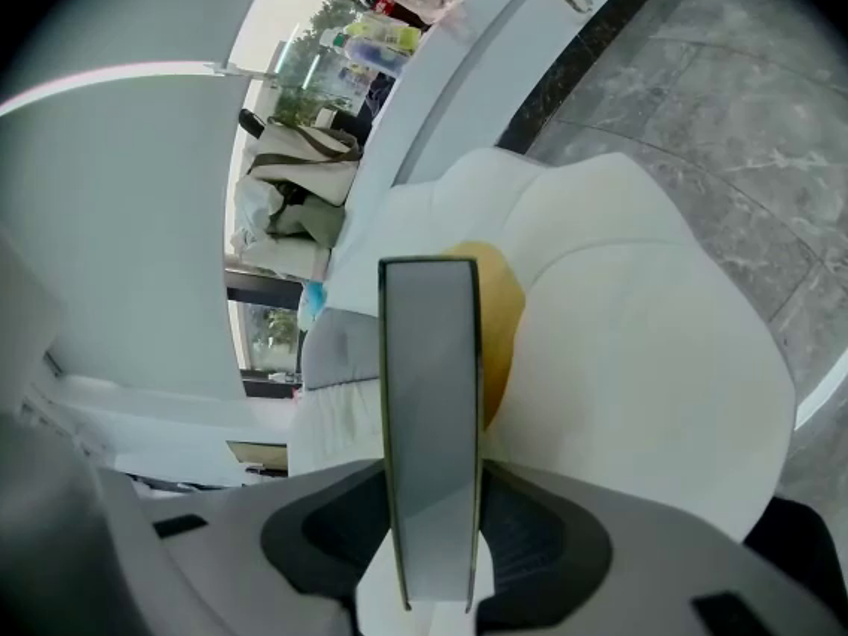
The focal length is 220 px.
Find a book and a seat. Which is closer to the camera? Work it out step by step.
Book: pixel (430, 424), depth ≈ 8.5 cm
Seat: pixel (635, 350), depth ≈ 11.0 cm
Compare the depths: 8.5 < 11.0
Closer: book
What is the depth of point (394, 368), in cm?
8.5
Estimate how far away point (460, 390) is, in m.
0.086
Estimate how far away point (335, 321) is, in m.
0.601
